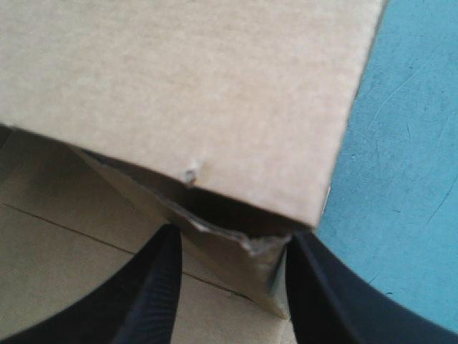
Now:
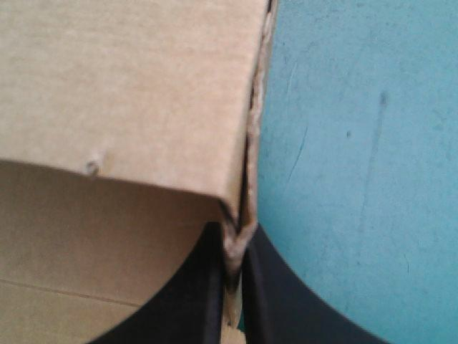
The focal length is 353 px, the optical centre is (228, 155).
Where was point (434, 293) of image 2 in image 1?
out of view
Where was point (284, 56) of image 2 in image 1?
[442, 103]
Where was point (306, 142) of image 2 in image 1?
[455, 192]
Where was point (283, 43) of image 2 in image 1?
[443, 92]
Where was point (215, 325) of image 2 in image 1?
on the gripper
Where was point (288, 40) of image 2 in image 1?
[448, 90]
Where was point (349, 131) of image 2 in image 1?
out of view
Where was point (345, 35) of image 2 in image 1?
out of view
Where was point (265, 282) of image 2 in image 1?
on the gripper
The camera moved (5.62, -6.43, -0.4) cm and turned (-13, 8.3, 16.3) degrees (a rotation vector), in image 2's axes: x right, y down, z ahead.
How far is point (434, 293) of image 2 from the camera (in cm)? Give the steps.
Same point in image 1: out of view, so can't triangulate
Depth by eye ≈ 25.6 cm
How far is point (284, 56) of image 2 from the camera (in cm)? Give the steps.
Same point in image 1: (442, 103)
Lens distortion: small
With the camera's turn undone = (442, 103) rotated by (13, -8.3, -16.3) degrees = (357, -28)
Parallax in y = -28 - 56 = -84 px
Pixels from centre = -28 - 155 = -183 px
Depth = (focal length · move down - pixels from centre · move ahead) / parallax = (353 · (-6.43) - (-183) · (-0.4)) / (-84) = (-2269.79 - 73.2) / (-84) = -2342.99 / (-84) = 27.9 cm
